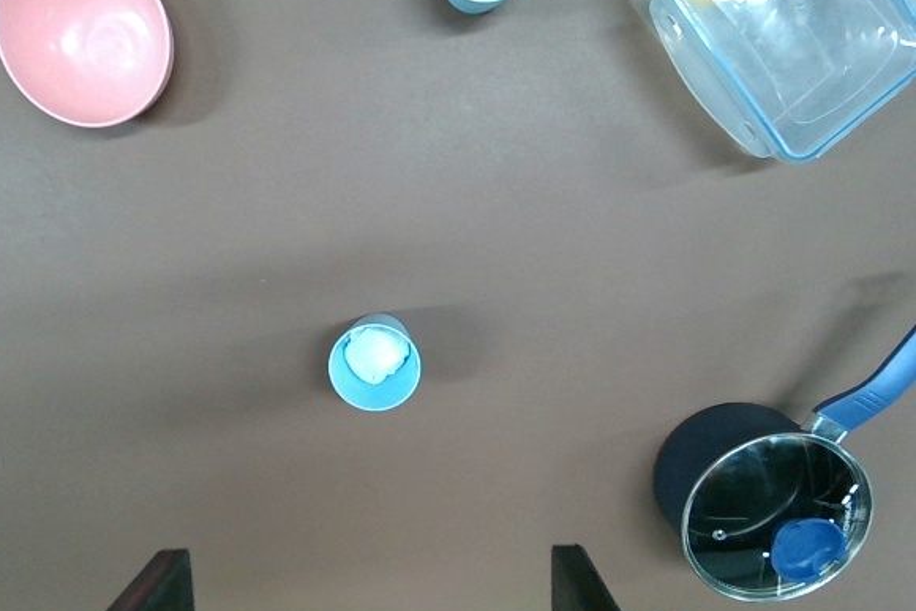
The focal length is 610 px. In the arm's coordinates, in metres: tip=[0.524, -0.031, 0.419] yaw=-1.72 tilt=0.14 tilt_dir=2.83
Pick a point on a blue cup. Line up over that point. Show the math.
Blue cup: pixel (370, 397)
Where the gripper would land: (408, 282)
Error right in the image ≈ -0.034 m
Error up in the image ≈ -0.092 m
Image right, in the arm's axes = (cos(yaw), sin(yaw)) = (cos(-1.72), sin(-1.72)) = (-0.149, -0.989)
Image up, in the arm's axes = (-sin(yaw), cos(yaw)) = (0.989, -0.149)
Move = error right × image right + error up × image up = -0.034 × (-0.149, -0.989) + (-0.092) × (0.989, -0.149) = (-0.086, 0.047) m
New position = tip + move = (0.524, -0.031) + (-0.086, 0.047) = (0.438, 0.016) m
Length of the move = √((-0.086)² + 0.047²) = 0.098 m
Lined up to begin with (within 0.02 m)? 0.098 ≥ 0.02, so no
